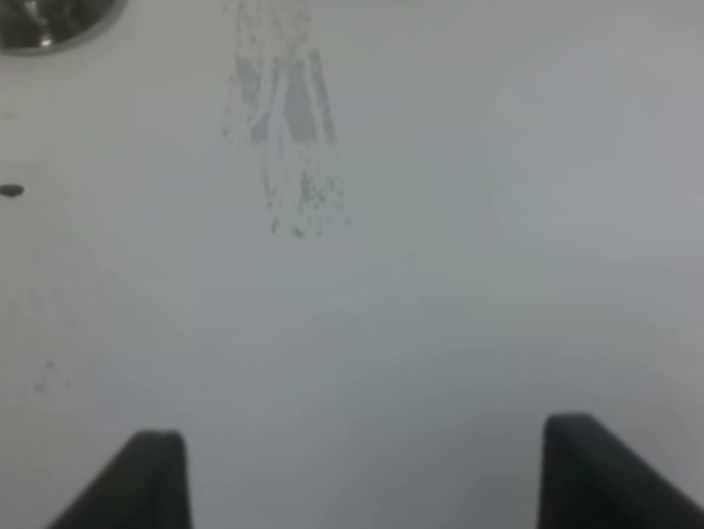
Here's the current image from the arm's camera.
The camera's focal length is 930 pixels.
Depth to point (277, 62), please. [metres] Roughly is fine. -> 0.49 metres or so.
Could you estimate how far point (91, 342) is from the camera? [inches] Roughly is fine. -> Its depth is about 16 inches.
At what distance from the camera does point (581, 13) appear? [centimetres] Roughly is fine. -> 51 centimetres from the camera.
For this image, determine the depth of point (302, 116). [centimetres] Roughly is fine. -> 47 centimetres from the camera.
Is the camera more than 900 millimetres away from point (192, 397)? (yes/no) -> no
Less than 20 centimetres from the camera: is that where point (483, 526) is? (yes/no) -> no
